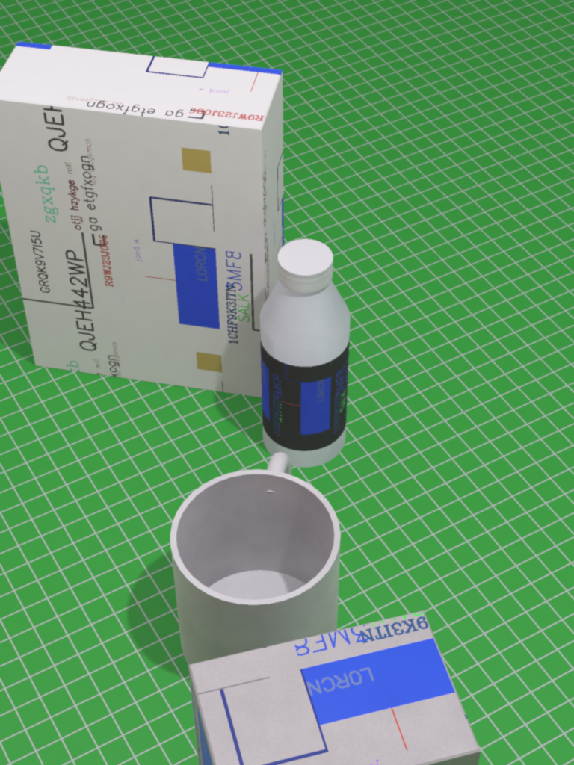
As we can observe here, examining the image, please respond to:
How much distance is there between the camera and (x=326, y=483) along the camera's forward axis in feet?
2.751

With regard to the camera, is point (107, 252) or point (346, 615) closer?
point (346, 615)

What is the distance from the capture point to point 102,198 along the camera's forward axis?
794 millimetres

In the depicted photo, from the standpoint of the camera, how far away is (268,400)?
2.695 feet

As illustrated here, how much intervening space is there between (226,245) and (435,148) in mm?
323

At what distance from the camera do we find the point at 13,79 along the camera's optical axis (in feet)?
2.526

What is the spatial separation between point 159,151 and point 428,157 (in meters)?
0.352

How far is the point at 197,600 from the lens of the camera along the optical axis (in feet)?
2.254

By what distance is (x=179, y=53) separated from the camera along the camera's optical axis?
1.162m

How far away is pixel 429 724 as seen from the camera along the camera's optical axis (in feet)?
1.745

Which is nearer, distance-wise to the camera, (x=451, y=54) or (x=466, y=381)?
(x=466, y=381)

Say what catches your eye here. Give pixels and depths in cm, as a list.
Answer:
- box [143,211]: 79.5 cm

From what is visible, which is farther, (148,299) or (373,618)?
(148,299)

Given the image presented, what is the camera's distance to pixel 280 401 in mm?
812

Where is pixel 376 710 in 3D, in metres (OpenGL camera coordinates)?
(0.034, -0.126, -0.536)

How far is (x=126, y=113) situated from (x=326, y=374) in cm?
18.3

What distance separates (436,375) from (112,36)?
46.9 cm

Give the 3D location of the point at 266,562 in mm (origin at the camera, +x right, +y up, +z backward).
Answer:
(-12, -101, -784)
